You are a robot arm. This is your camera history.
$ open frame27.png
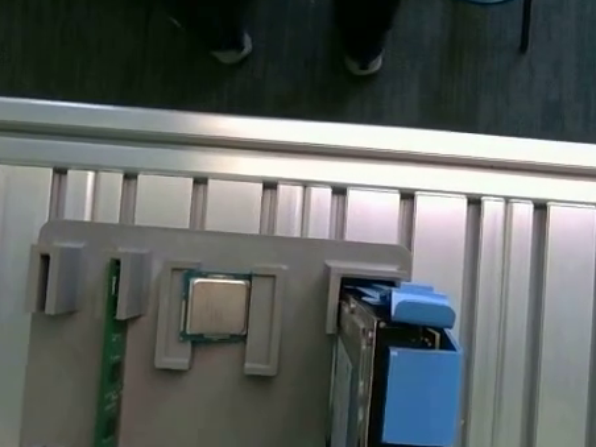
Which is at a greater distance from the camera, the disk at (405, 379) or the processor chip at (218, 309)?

the processor chip

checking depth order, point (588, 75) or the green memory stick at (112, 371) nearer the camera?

the green memory stick at (112, 371)

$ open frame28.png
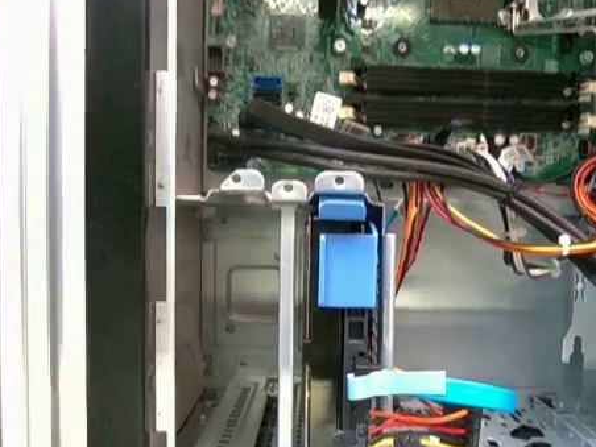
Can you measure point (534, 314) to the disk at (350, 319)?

8.2 inches

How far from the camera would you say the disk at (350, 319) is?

7.5 inches

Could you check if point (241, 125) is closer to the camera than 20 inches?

yes

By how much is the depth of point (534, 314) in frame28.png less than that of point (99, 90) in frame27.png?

30.6 inches

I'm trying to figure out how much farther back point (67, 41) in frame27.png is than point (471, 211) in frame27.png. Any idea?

32.8 inches

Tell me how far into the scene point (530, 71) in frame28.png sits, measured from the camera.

12.4 inches

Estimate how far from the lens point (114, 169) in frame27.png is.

11.9 inches

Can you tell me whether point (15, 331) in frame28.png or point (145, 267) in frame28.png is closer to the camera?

point (145, 267) in frame28.png

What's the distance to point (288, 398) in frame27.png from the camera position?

11.2 inches

